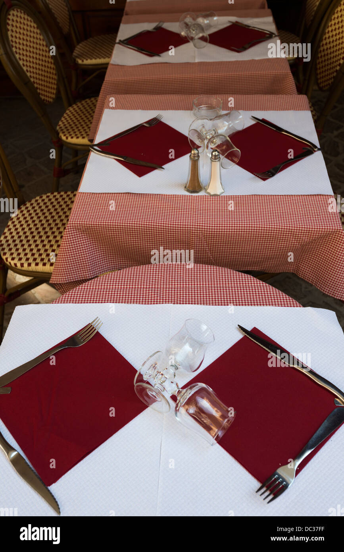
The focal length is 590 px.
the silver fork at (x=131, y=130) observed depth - 67.6 in
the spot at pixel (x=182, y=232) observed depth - 57.7 in
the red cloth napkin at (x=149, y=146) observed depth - 65.8 in
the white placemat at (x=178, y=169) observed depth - 62.7 in
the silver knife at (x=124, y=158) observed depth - 63.3 in
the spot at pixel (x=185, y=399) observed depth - 44.4 in
